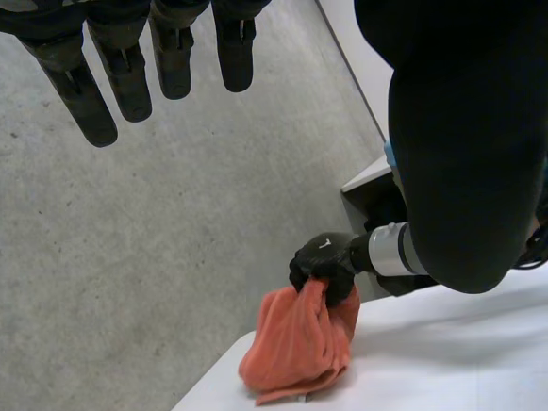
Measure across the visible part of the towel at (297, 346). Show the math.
True size ≈ 17.4 cm
Opposite edges: (288, 396), (310, 279)
Size in pixels = √((310 − 288)² + (396 − 279)²) = 119 px
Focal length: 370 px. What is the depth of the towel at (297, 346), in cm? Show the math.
Depth = focal length × true size ÷ size in pixels = 370 × 17.4 ÷ 119 = 54.1 cm
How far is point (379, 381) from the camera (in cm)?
47.5
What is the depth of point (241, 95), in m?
1.326
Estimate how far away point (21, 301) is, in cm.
58.7
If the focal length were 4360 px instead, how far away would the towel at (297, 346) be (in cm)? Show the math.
Depth = focal length × true size ÷ size in pixels = 4360 × 17.4 ÷ 119 = 637.5 cm
